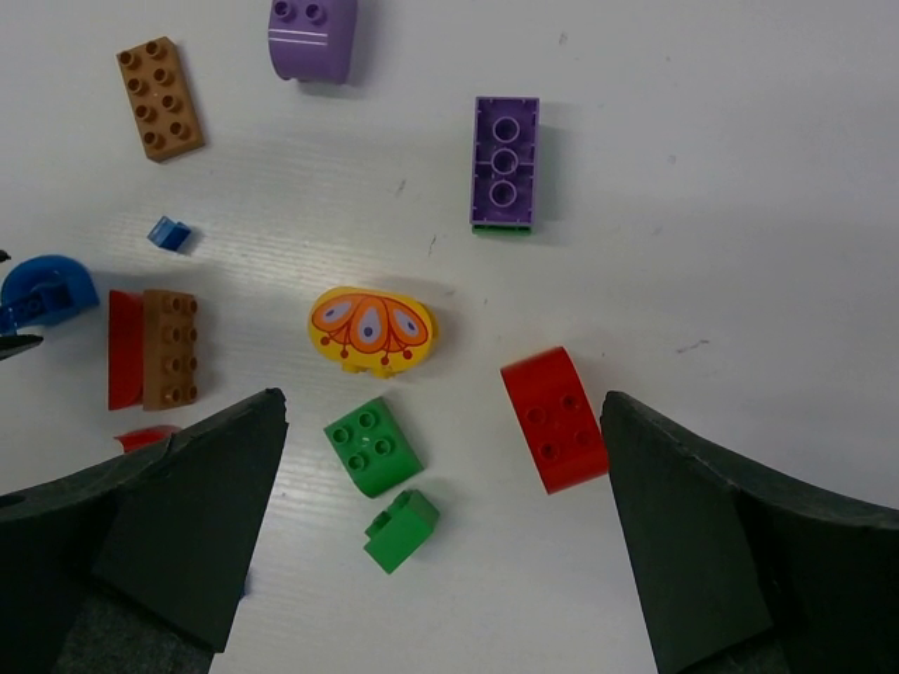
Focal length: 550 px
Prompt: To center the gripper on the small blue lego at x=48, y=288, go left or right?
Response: Left, that's it.

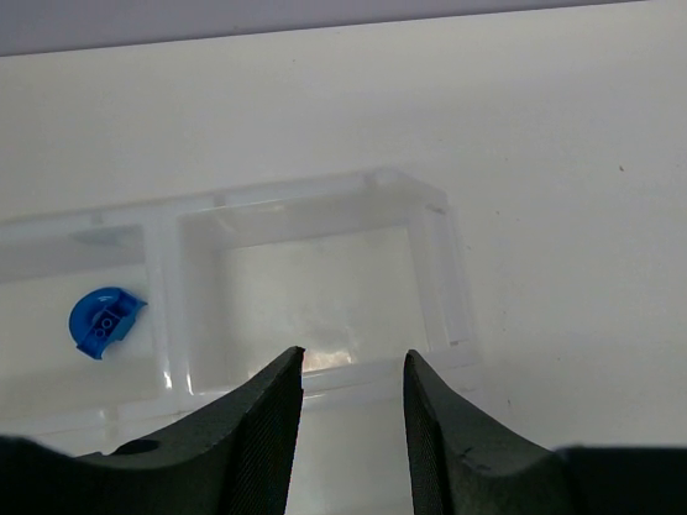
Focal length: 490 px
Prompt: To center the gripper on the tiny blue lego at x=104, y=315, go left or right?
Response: Left, that's it.

